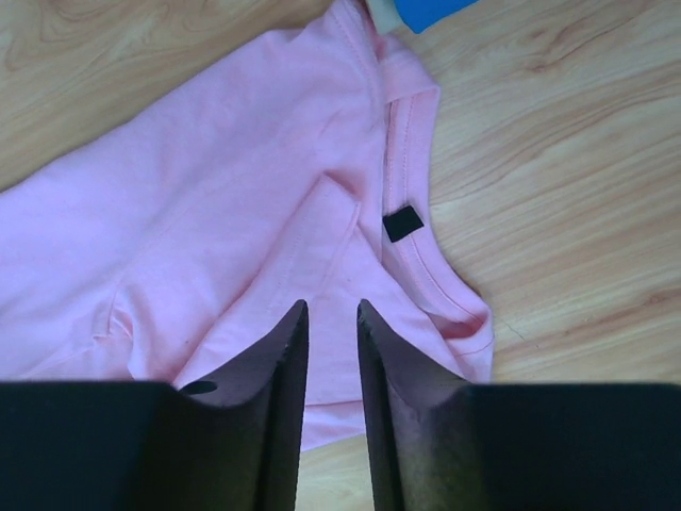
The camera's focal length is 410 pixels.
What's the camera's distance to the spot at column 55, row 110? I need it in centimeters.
21.1 cm

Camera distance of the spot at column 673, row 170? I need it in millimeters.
219 mm

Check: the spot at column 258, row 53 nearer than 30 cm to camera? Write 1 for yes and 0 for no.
1

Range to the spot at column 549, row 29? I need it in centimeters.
19.2 cm

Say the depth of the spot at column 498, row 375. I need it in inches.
11.0 in

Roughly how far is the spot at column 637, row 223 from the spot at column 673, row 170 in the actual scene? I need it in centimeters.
3.1 cm

